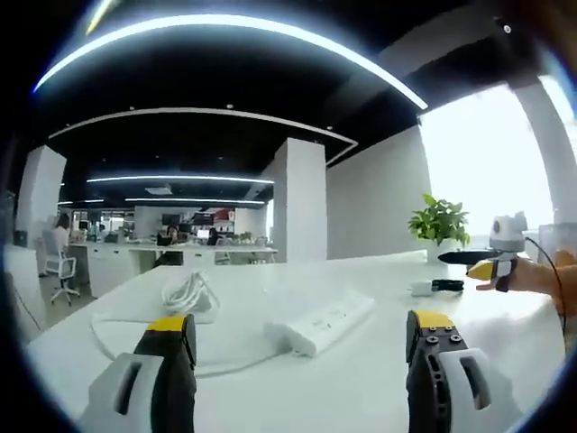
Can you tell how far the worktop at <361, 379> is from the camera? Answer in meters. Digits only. 0.13
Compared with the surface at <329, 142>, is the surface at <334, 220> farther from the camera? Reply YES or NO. YES.
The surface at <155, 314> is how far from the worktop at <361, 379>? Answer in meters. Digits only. 0.32
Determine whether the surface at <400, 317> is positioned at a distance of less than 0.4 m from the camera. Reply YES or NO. YES.
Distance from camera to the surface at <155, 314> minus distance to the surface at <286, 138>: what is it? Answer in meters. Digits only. -2.93
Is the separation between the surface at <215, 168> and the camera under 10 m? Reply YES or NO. YES.
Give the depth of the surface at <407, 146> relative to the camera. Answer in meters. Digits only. 2.29
